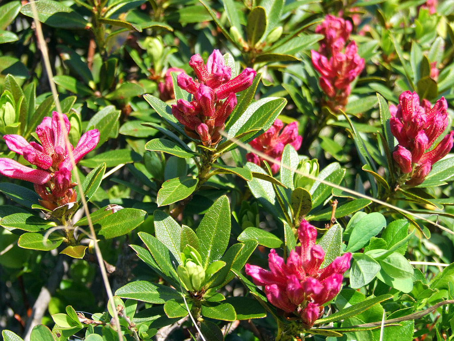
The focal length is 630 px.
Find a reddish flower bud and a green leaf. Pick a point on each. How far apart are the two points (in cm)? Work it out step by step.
Reddish flower bud: at (403, 159), depth ~ 25.7 cm
Green leaf: at (354, 309), depth ~ 21.6 cm
Gap in the image plane ~ 6.0 cm
Depth gap = 25.7 - 21.6 = 4.1 cm
Straight-line distance = sqrt(gap in the image plane**2 + depth gap**2) = sqrt(6.0**2 + 4.1**2) = 7.3 cm
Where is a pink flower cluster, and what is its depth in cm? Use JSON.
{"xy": [302, 277], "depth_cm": 22.0}
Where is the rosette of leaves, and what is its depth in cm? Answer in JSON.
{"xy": [205, 156], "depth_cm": 24.8}
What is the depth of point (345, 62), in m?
0.314
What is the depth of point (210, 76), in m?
0.236
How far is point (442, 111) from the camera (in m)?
0.259
